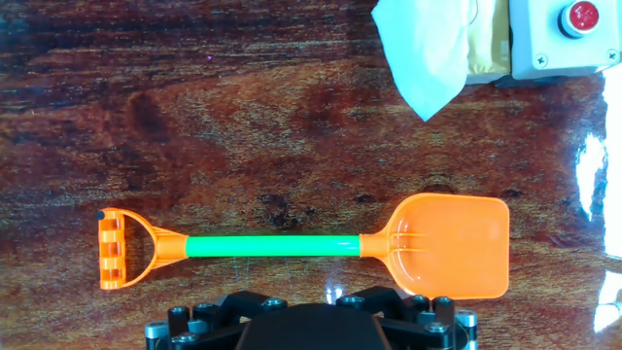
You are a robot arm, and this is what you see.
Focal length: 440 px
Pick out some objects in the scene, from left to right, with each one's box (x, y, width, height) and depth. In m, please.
orange toy shovel: [98, 193, 411, 106]; 0.428 m
white tissue: [372, 0, 100, 121]; 0.383 m

